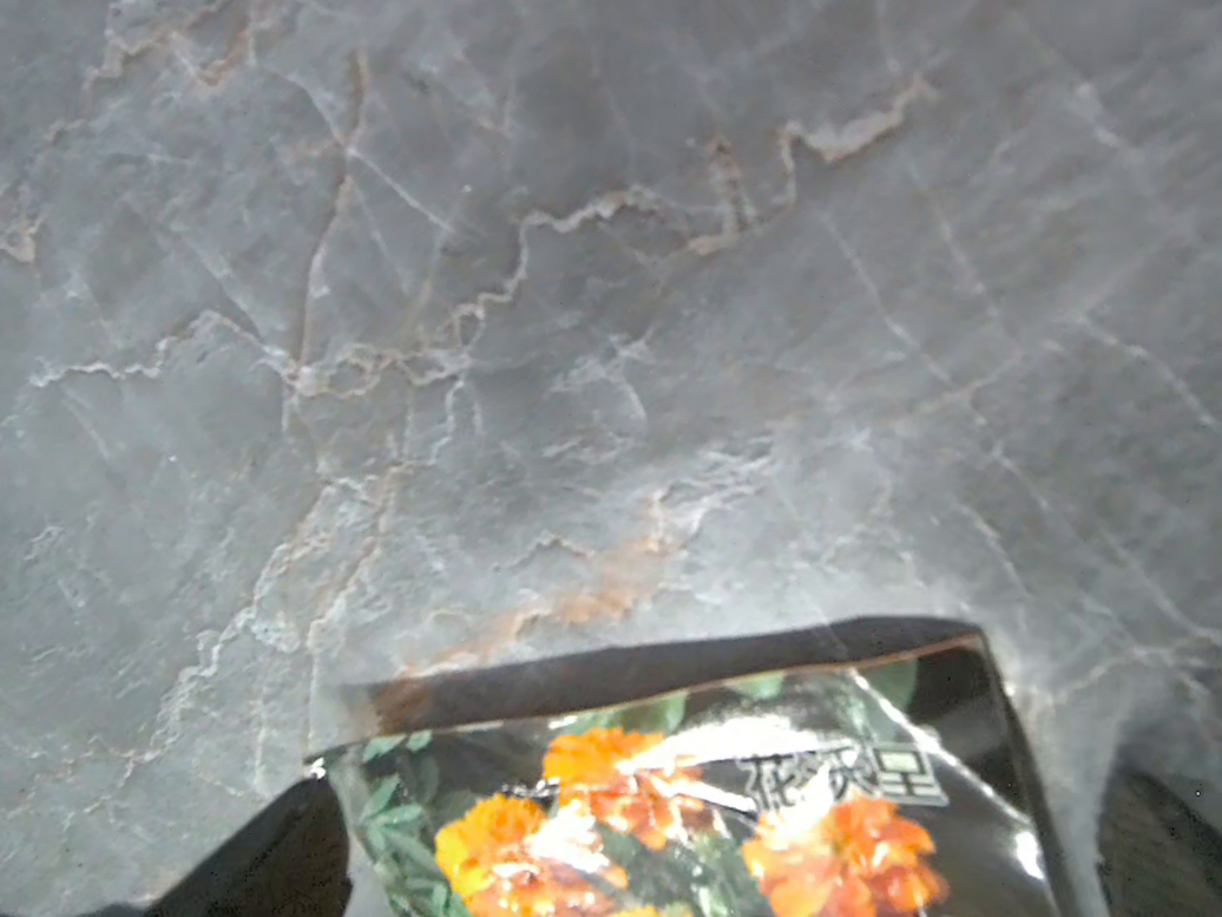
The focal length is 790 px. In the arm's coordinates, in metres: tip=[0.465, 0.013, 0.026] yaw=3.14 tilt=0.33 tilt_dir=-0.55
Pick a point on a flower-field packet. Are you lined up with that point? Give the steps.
Flower-field packet: at (717, 876)
Where the gripper would land: (762, 737)
Error right in the image ~ -0.007 m
Error up in the image ~ -0.026 m
Image right, in the arm's axes = (cos(yaw), sin(yaw)) = (cos(3.14), sin(3.14)) = (-1.000, 0.002)
Image up, in the arm's axes = (-sin(yaw), cos(yaw)) = (-0.002, -1.000)
Move = error right * image right + error up * image up = -0.007 * (-1.000, 0.002) + (-0.026) * (-0.002, -1.000) = (0.007, 0.026) m
New position = tip + move = (0.465, 0.013) + (0.007, 0.026) = (0.472, 0.039) m
Length of the move = sqrt(0.007**2 + 0.026**2) = 0.027 m
Lined up (within 0.02 m)? 0.027 >= 0.02, so no
